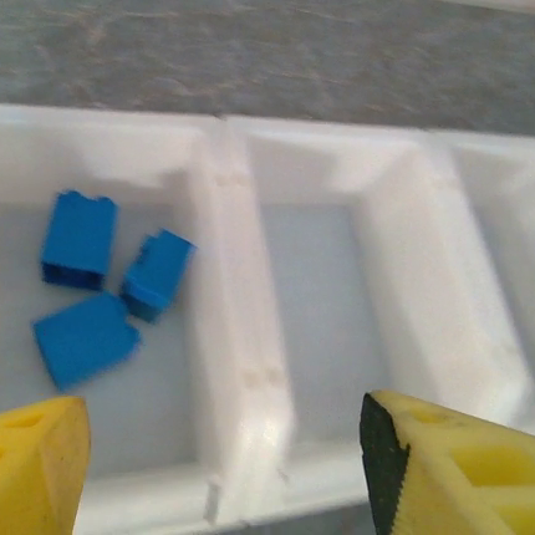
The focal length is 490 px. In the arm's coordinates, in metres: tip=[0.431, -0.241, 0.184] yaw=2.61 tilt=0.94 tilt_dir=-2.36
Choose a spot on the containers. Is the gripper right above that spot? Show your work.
Containers: at (220, 187)
Where the gripper would land: (116, 450)
Error right in the picture ≈ 0.028 m
Error up in the picture ≈ 0.107 m
Picture right, in the arm's axes = (cos(yaw), sin(yaw)) = (cos(2.61), sin(2.61)) = (-0.862, 0.507)
Picture up, in the arm's axes = (-sin(yaw), cos(yaw)) = (-0.507, -0.862)
Move = error right × picture right + error up × picture up = 0.028 × (-0.862, 0.507) + 0.107 × (-0.507, -0.862) = (-0.078, -0.078) m
New position = tip + move = (0.431, -0.241) + (-0.078, -0.078) = (0.353, -0.319) m
Distance to move = √((-0.078)² + (-0.078)²) = 0.110 m
Lined up (within 0.02 m)? 0.110 ≥ 0.02, so no
